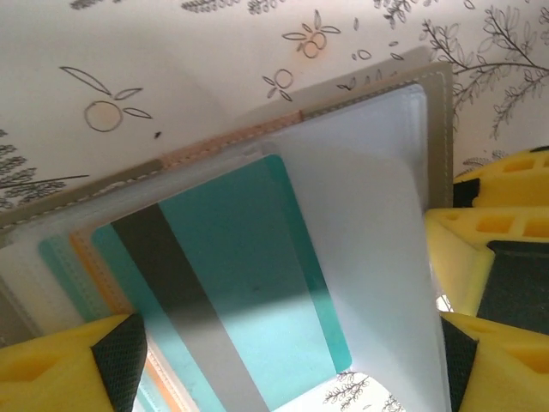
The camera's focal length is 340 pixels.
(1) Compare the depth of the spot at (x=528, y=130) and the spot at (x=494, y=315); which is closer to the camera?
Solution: The spot at (x=494, y=315).
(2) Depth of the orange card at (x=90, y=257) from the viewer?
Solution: Approx. 87 millimetres.
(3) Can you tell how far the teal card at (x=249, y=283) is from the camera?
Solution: Approx. 103 millimetres.
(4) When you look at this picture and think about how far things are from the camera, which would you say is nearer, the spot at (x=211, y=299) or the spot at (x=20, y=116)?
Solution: The spot at (x=20, y=116).
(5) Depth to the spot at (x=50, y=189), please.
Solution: Approx. 85 millimetres.
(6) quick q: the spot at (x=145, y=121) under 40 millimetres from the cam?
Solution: Nope.
